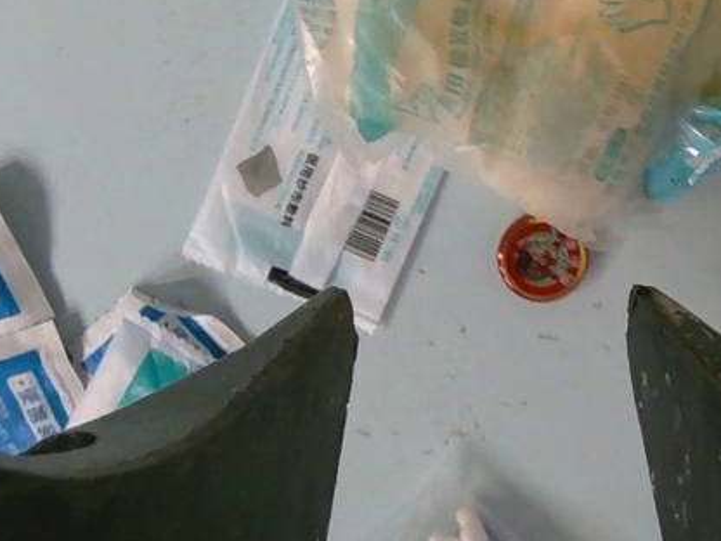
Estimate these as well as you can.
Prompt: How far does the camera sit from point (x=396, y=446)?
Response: about 23.2 cm

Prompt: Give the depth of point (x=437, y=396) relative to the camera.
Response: about 22.7 cm

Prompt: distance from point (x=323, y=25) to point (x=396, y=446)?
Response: about 12.5 cm

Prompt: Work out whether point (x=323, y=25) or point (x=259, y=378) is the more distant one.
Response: point (x=323, y=25)

